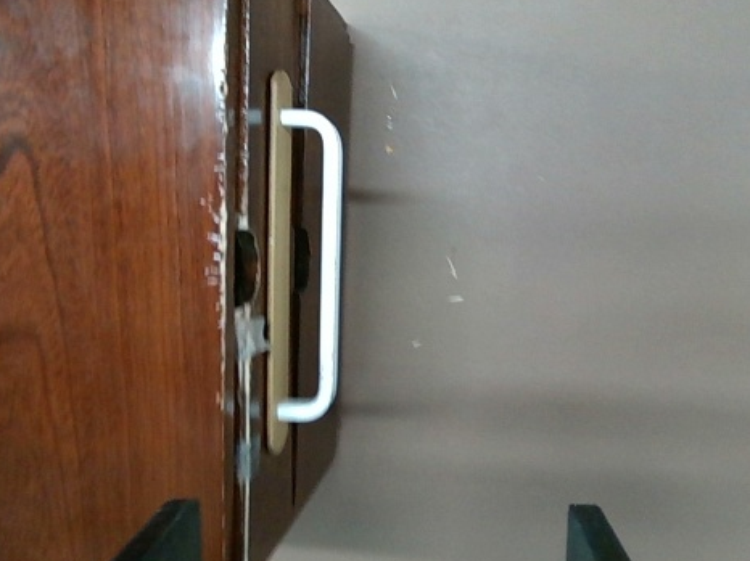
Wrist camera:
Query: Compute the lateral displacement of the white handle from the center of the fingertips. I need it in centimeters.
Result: left: 5.8
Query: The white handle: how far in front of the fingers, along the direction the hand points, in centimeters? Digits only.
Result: 16.5
